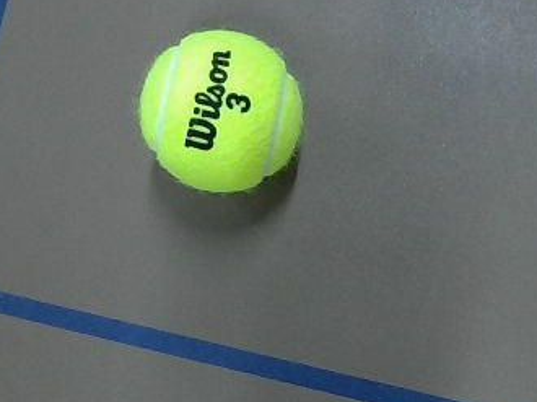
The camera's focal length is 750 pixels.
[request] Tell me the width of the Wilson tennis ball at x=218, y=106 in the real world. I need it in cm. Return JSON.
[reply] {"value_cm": 6.4}
